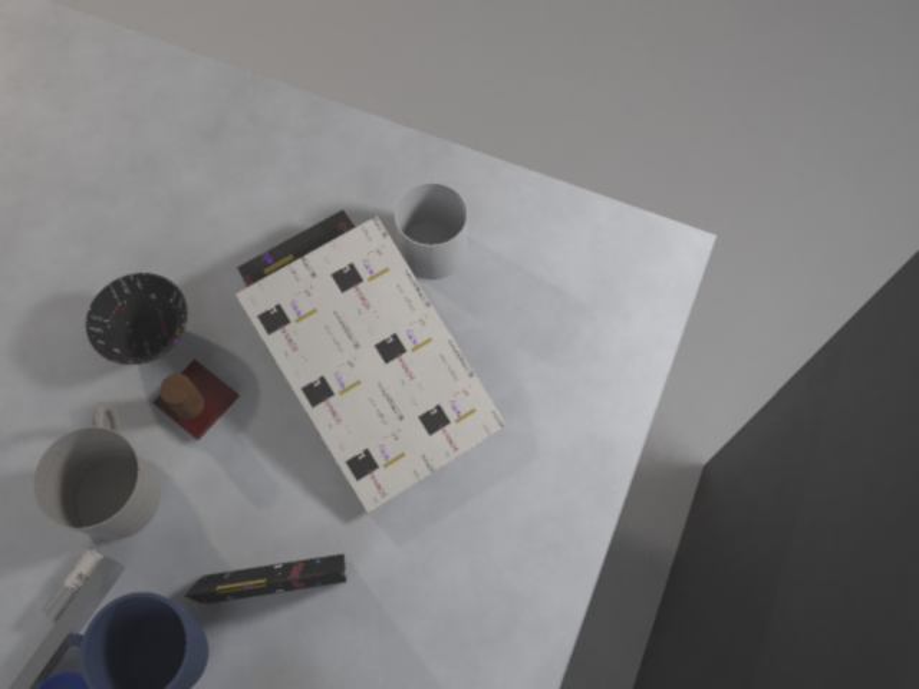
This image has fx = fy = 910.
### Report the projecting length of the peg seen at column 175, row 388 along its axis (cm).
5.0

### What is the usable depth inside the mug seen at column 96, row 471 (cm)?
8.6

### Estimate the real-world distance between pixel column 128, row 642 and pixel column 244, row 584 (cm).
13.0

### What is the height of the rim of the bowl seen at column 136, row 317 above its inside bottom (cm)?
4.4

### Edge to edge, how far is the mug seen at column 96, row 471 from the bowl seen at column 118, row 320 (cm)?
4.1

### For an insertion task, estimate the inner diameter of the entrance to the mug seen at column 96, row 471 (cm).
9.3

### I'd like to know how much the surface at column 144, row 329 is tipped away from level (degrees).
0

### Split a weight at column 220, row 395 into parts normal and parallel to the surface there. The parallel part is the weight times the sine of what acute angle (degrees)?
0

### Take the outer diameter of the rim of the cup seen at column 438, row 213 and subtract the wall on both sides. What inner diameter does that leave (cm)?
7.4

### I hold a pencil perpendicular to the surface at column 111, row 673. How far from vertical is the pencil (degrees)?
85

